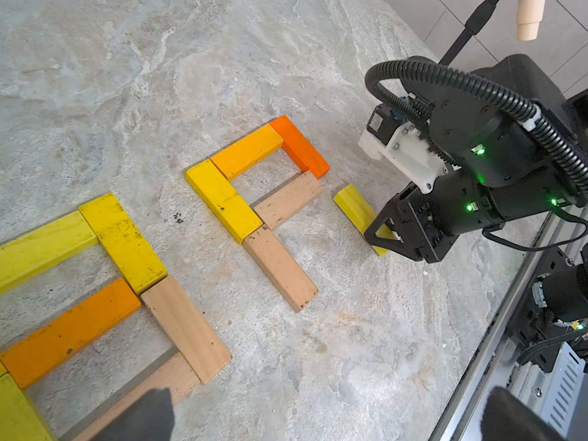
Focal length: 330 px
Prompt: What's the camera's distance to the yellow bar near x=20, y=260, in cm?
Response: 25.3

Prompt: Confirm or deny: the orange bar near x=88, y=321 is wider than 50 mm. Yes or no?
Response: No.

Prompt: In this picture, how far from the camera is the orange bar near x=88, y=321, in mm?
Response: 253

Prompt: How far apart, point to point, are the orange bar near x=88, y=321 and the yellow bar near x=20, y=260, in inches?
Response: 2.7

